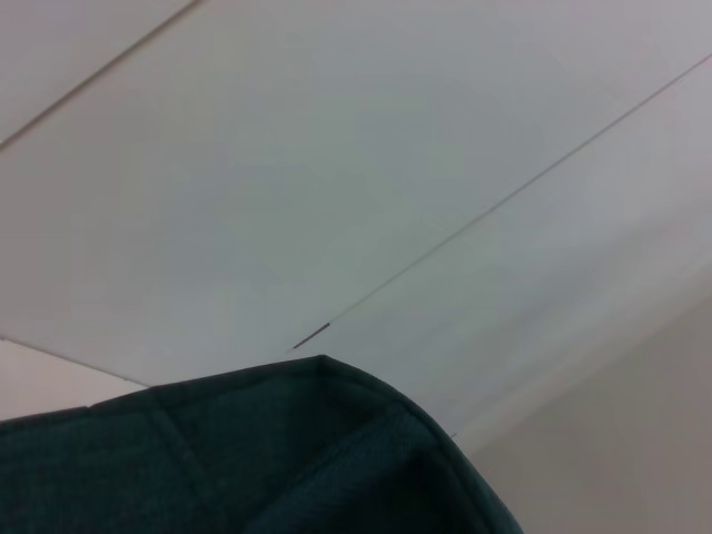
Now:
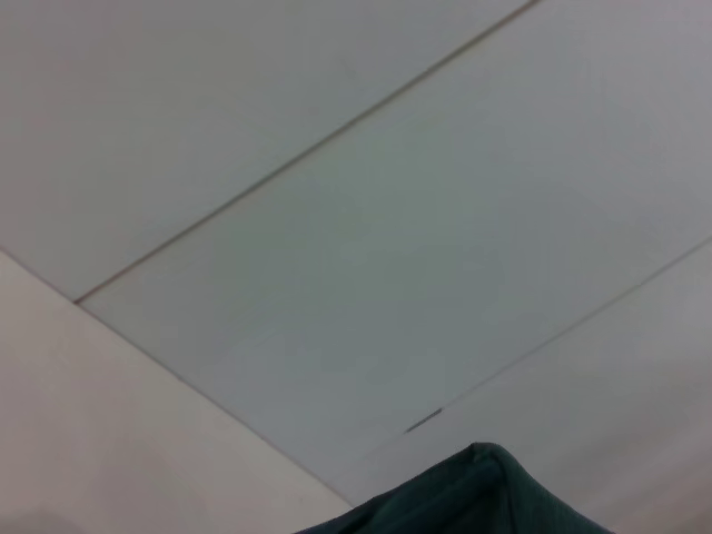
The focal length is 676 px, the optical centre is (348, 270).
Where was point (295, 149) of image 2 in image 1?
[84, 68]
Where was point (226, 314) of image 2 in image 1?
[42, 265]
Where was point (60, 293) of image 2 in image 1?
out of view
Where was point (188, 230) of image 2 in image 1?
out of view
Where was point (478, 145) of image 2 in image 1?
[333, 47]
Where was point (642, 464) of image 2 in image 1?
[540, 341]
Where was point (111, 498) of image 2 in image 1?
out of view
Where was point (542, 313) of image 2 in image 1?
[429, 221]
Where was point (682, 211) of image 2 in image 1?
[577, 103]
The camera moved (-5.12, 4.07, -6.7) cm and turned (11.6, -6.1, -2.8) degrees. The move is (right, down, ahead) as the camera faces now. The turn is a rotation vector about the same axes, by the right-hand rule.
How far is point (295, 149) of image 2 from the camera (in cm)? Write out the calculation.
Match in image 1: (84, 68)
Lens distortion: small
Corrected for the turn = (84, 68) rotated by (-11.6, 6.1, 2.8) degrees = (179, 205)
Disparity in x = 179 - 295 = -116 px
Pixels from centre = 179 - 348 = -169 px
Depth = (focal length * move right - pixels from centre * move ahead) / disparity = (676 * (-5.12) - (-169) * (-6.7)) / (-116) = (-3461.12 - 1132.3) / (-116) = -4593.42 / (-116) = 39.6 cm
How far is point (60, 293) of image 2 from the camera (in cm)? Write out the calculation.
Match in image 1: out of view, so can't triangulate
Estimated depth ~ 40.7 cm
